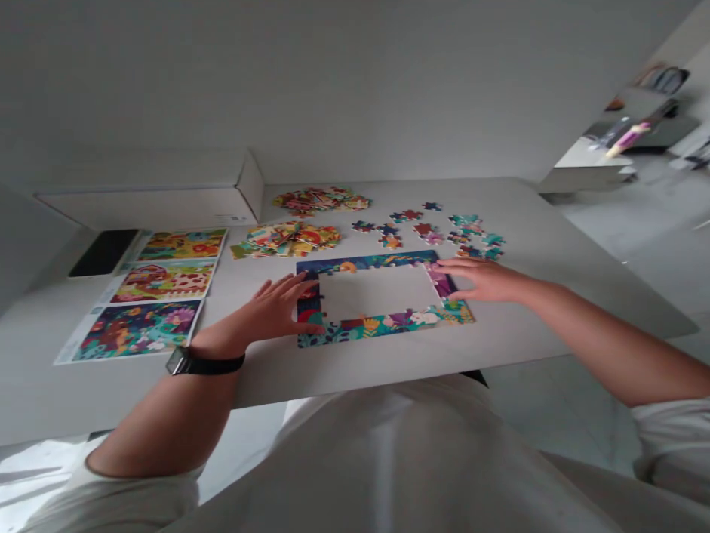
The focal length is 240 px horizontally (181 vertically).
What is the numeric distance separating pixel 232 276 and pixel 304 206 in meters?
0.304

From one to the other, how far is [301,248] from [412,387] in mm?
436

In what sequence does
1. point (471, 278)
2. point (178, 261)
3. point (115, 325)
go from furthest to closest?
1. point (178, 261)
2. point (115, 325)
3. point (471, 278)

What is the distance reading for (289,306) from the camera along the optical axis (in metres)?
0.386

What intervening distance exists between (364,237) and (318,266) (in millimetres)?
151

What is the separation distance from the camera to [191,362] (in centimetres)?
29.5

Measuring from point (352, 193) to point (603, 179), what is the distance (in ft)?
8.077

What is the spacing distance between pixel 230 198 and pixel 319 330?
0.644 metres

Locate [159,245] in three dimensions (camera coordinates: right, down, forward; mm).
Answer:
(-429, -60, 565)

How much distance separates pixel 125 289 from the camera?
49.1 centimetres

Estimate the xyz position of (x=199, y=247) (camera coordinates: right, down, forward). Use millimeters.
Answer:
(-338, -53, 554)

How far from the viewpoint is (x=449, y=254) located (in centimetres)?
53.7

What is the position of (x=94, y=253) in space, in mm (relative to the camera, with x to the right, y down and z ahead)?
(-591, -38, 593)

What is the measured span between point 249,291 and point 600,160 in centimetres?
247.0

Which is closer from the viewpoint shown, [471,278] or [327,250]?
[471,278]

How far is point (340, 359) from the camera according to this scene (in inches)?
14.71

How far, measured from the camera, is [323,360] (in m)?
0.373

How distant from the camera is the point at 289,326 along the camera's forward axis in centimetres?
37.5

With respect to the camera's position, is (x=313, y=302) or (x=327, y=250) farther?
(x=327, y=250)

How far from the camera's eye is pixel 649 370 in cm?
24.5

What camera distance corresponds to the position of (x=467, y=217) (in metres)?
0.636

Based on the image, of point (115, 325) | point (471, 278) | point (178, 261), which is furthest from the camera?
point (178, 261)
